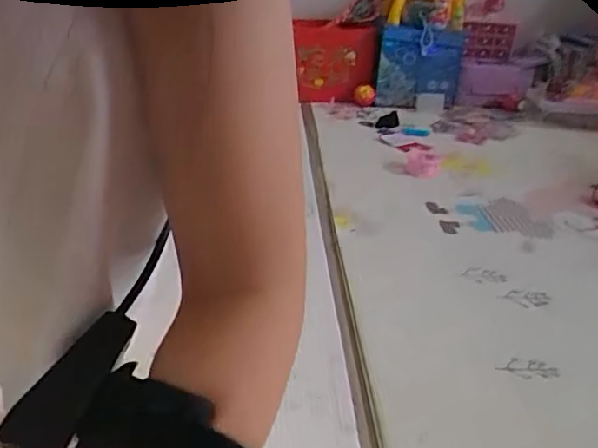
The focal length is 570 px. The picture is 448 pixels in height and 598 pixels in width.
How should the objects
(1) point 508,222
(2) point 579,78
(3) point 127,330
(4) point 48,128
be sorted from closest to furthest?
(4) point 48,128, (3) point 127,330, (1) point 508,222, (2) point 579,78

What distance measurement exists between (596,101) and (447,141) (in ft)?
1.41

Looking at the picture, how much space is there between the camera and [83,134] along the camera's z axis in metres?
0.22

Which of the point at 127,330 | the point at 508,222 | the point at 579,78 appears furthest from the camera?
the point at 579,78

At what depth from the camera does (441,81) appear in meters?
1.70

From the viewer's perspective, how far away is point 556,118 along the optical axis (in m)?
1.70

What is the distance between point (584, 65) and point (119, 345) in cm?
173.6

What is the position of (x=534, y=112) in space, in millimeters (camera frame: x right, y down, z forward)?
(692, -329, 1714)

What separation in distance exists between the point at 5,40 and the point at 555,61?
178.0cm

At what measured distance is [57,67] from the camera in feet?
0.70

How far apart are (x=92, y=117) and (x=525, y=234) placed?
1.00 m

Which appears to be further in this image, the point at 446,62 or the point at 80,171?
the point at 446,62

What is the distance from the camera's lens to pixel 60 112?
0.714ft

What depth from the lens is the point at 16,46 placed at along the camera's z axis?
20.9 cm

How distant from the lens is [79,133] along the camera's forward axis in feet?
0.73

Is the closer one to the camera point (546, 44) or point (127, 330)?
point (127, 330)

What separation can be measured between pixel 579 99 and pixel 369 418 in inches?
54.63

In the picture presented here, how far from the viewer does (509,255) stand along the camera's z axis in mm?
1065

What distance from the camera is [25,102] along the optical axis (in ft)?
0.70

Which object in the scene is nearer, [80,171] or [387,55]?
[80,171]

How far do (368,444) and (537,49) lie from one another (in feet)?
4.96

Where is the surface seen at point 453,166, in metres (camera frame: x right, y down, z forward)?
(0.349, -0.131, 1.313)

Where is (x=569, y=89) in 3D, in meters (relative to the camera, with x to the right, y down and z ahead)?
(0.770, -0.382, 1.659)
